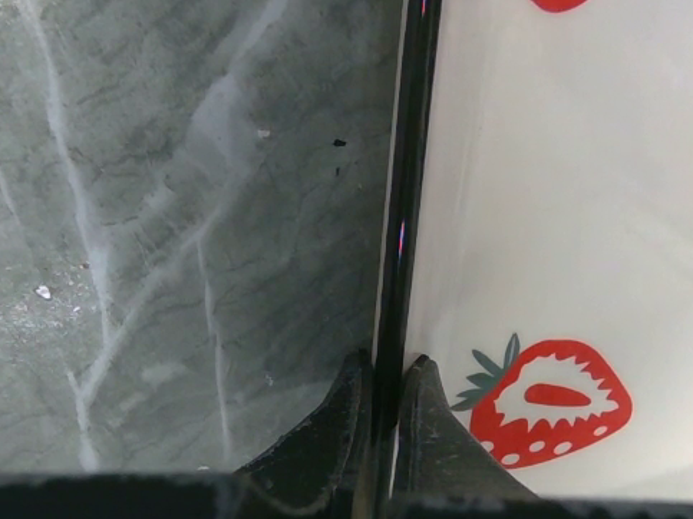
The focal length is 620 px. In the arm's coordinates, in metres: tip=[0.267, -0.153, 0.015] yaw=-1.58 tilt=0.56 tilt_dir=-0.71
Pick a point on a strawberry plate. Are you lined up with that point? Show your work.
Strawberry plate: at (676, 363)
Where the gripper would land: (389, 359)
Offset right in the image ≈ 0.093 m
Offset up in the image ≈ -0.020 m
Image right, in the arm's axes = (cos(yaw), sin(yaw)) = (cos(-1.58), sin(-1.58)) = (-0.009, -1.000)
Image up, in the arm's axes = (-sin(yaw), cos(yaw)) = (1.000, -0.009)
Move = offset right * image right + offset up * image up = 0.093 * (-0.009, -1.000) + (-0.020) * (1.000, -0.009) = (-0.021, -0.093) m
New position = tip + move = (0.267, -0.153) + (-0.021, -0.093) = (0.246, -0.246) m
Distance to move = sqrt((-0.021)^2 + (-0.093)^2) = 0.095 m
Lined up (within 0.02 m)? 0.095 >= 0.02, so no
